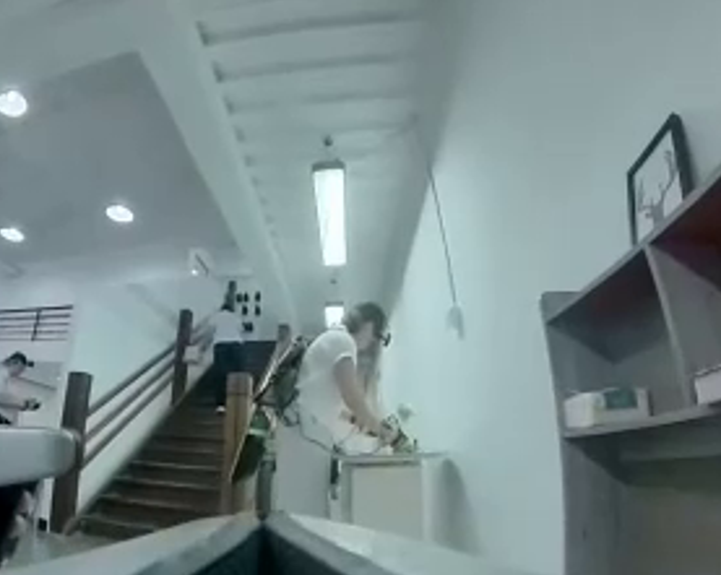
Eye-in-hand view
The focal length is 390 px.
> Which lies at the greater depth: the point at (469, 386) or the point at (186, 133)? Reply in plain English.
The point at (186, 133) is the more distant one.
> Is the point at (199, 160) more than 3 feet from where the picture was taken? Yes or no?
yes
> Which lies at a shorter distance from the camera: the point at (501, 126) or the point at (529, 555)? Reply in plain English.
Looks like the point at (529, 555).
> Could you estimate how far the point at (167, 516) is from the camera? Round it. Reply in plain English.
Estimated at 8 feet.
> What's the camera's distance to the point at (344, 141)? Round it. Reply in plain English.
Depth: 9 feet.
> Length of the straight line joining the point at (501, 126) and the point at (167, 516)? Round it. Reply in plain English.
They're about 11 feet apart.
